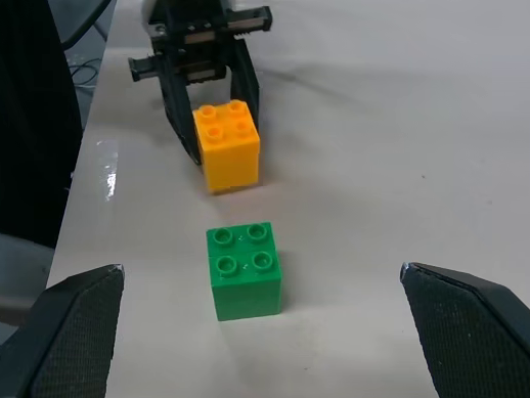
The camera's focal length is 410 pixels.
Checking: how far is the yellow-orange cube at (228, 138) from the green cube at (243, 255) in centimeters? 6.9 cm
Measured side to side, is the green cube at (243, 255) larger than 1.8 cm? yes
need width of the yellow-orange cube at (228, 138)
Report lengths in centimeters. 3.1 cm
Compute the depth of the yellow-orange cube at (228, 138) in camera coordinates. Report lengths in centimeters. 21.0 cm
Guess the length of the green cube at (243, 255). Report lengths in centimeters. 4.4 cm
